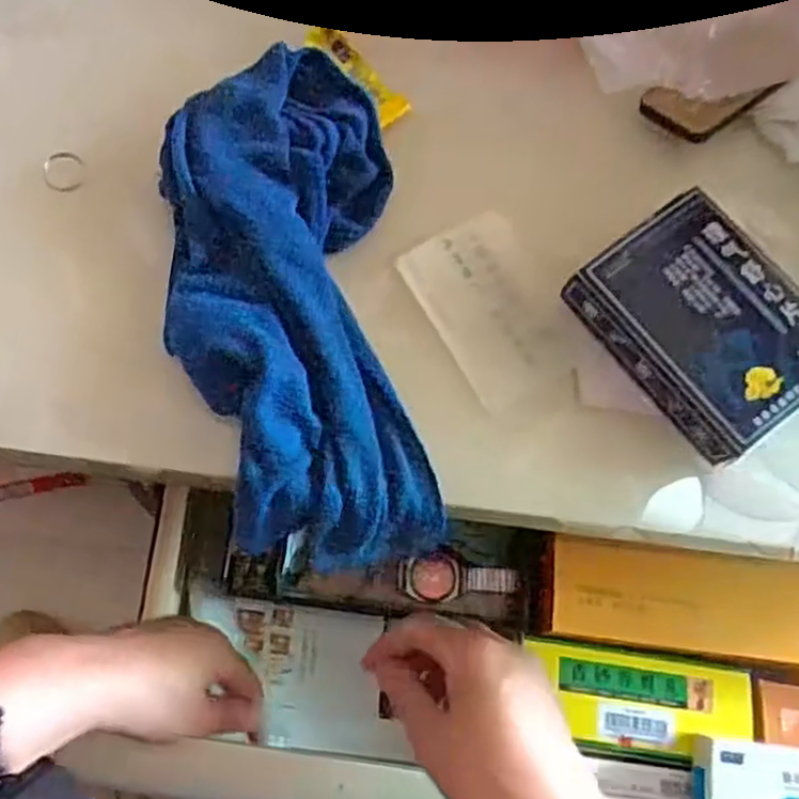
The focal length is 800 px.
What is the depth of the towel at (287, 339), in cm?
35.6
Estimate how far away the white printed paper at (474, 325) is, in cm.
36.9
